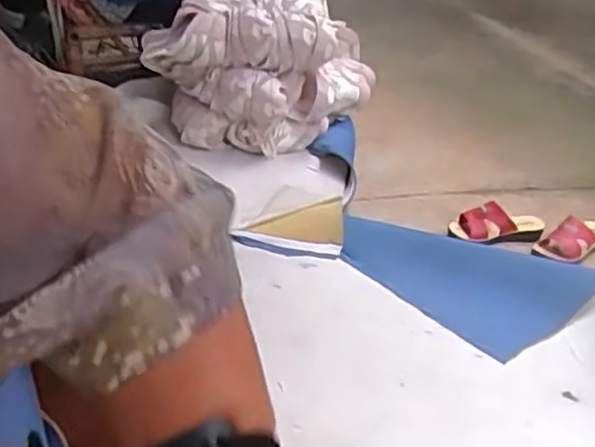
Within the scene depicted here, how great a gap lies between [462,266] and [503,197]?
1.417ft

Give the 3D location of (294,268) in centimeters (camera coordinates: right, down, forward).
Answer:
(-0.5, 8.9, 140.4)

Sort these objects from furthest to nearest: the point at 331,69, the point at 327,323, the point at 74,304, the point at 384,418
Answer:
1. the point at 331,69
2. the point at 327,323
3. the point at 384,418
4. the point at 74,304

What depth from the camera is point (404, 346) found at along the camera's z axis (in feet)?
4.05

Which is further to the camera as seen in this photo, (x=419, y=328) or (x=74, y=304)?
(x=419, y=328)

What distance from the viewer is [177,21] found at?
1750mm

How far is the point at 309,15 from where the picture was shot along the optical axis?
5.773 feet

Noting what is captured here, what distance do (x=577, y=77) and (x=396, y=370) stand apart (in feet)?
6.26

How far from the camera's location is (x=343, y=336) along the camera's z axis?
4.089ft

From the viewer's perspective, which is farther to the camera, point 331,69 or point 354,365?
point 331,69

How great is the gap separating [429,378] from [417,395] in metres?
0.04

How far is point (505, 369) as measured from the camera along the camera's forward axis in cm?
118.8

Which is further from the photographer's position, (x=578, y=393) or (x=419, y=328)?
(x=419, y=328)

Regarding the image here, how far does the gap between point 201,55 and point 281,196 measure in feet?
1.30

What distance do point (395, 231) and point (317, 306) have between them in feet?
0.97

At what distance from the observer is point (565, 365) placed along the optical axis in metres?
1.18

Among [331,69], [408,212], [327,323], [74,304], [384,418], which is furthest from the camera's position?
[331,69]

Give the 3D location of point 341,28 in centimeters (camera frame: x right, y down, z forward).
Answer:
(11.7, -51.0, 184.3)

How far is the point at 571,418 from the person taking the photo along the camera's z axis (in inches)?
43.07

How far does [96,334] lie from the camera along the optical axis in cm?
26.8

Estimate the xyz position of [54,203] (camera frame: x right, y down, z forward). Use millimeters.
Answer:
(-89, -7, 262)

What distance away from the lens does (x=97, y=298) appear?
0.831ft

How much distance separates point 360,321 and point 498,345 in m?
0.25
